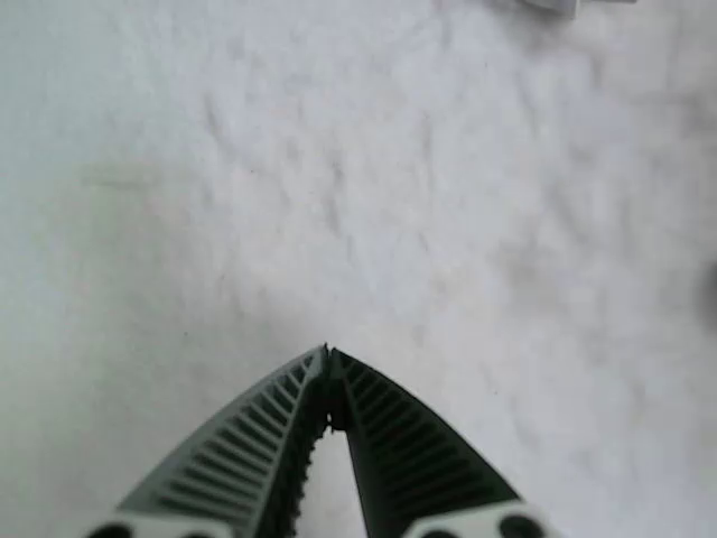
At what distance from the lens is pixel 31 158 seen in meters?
0.174

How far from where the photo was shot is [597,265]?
13.7 centimetres

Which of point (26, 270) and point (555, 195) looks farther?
point (26, 270)

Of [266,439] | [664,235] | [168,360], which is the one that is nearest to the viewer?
[266,439]

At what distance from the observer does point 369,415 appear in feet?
0.340

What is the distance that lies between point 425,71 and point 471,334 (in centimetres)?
7.7

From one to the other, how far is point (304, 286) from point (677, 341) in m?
0.101

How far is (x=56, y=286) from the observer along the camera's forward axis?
0.170 m

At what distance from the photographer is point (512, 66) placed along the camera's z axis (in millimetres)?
143

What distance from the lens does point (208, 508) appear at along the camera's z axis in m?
0.079

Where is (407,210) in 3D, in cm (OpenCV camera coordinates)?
(1.7, -1.6, 14.7)

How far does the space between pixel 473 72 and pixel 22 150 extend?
0.151 meters

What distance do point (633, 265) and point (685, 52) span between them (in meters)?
0.058

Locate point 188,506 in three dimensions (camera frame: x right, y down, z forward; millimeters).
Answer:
(-25, 37, 79)

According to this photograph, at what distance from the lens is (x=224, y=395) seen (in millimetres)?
156

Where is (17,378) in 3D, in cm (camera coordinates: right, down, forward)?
(-11.1, 3.8, 17.1)

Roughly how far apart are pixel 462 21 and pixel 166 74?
0.308 feet

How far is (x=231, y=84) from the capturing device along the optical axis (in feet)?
0.527

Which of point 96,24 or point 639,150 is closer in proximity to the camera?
point 639,150

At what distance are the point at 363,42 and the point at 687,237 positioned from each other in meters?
0.104

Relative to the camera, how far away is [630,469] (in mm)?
134

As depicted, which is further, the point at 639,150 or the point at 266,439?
the point at 639,150

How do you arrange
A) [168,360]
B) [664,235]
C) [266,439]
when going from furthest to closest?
[168,360]
[664,235]
[266,439]
